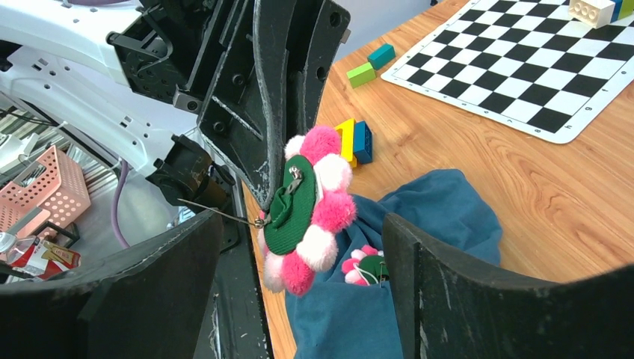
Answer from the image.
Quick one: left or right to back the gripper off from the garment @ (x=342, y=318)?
Left
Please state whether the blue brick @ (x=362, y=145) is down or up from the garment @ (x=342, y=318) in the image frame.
Up
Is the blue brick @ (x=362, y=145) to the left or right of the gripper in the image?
Right
